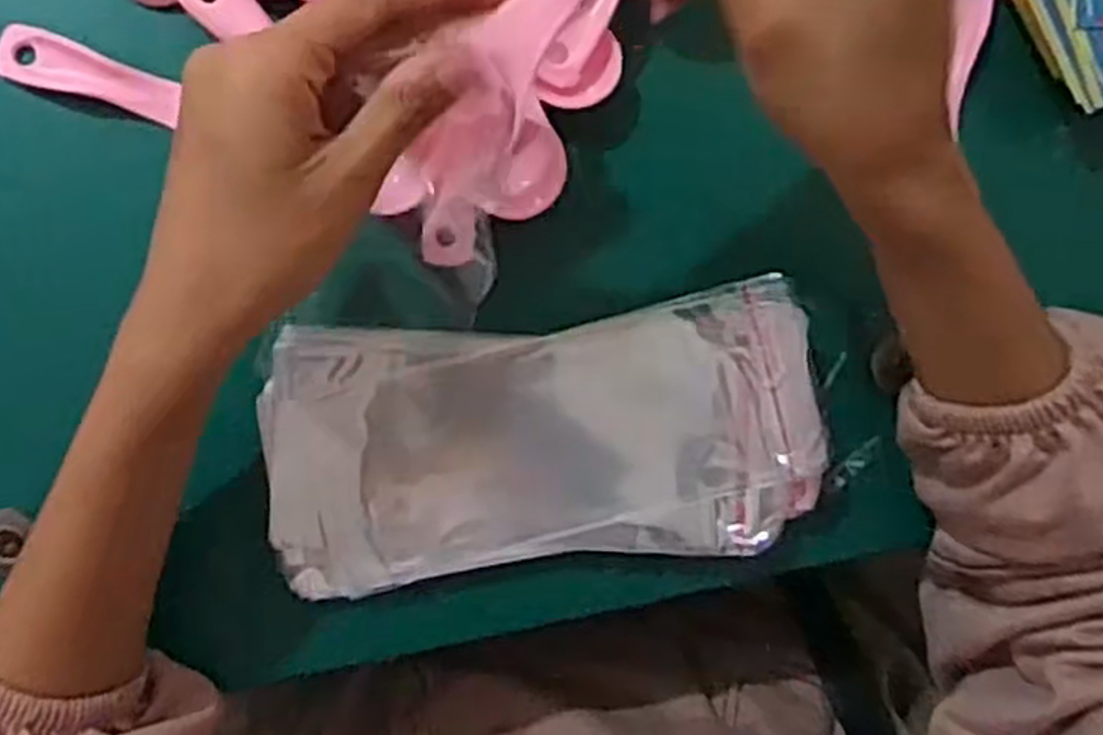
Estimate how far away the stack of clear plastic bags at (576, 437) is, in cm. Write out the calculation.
Edge pixels: (266, 468), (821, 409)
Real size ≈ 20.1 cm
Size in pixels = √((821 - 266)² + (468 - 409)²) = 558 px
Focal length ≈ 990 px
Depth = focal length · real size / size in pixels = 990 · 20.1 / 558 = 35.7 cm
